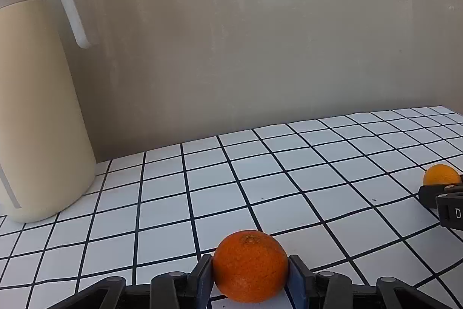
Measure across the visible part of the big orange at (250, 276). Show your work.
Physical size ≈ 3.8 cm
Endpoints: (250, 230), (250, 303)
Size in pixels = 303 - 230 = 73 px
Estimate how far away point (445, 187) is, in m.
0.180
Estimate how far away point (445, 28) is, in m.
0.363
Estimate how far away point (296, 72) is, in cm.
36.2
